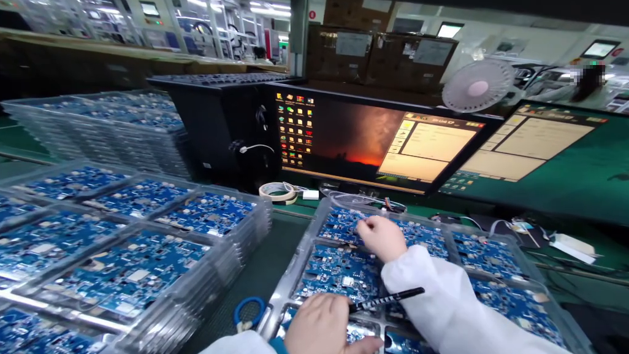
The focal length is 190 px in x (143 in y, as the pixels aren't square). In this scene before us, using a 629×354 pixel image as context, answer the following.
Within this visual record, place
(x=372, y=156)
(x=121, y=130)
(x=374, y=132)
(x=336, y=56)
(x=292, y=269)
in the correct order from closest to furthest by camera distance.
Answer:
1. (x=292, y=269)
2. (x=374, y=132)
3. (x=372, y=156)
4. (x=121, y=130)
5. (x=336, y=56)

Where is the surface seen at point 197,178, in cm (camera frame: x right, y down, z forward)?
(-34.3, 0.8, 61.3)

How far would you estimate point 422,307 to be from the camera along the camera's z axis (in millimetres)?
219

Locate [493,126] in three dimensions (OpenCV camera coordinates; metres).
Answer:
(0.341, -0.127, 0.347)

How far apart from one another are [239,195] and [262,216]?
0.274 ft

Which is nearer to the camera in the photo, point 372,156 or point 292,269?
point 292,269

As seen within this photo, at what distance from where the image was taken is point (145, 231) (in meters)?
0.34

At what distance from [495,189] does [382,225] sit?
392mm

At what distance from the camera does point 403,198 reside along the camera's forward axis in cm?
60.9

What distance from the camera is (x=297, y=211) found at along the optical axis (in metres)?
0.54

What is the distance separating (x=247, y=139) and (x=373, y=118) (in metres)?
0.29

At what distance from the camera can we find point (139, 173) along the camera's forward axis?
497mm

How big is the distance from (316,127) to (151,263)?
1.369ft

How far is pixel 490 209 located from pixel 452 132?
16.23 inches

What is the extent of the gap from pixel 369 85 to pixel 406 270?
2.608 feet

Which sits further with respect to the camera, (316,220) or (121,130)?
(121,130)

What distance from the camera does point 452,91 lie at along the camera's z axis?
320 millimetres

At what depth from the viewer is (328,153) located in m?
0.50

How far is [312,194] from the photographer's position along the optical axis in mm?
589

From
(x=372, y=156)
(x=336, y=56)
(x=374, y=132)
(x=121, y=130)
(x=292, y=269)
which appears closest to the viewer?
(x=292, y=269)

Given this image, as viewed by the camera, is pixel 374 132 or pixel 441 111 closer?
pixel 441 111

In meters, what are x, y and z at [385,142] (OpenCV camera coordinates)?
(0.158, -0.102, 0.429)

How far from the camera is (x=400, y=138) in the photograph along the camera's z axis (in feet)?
1.36
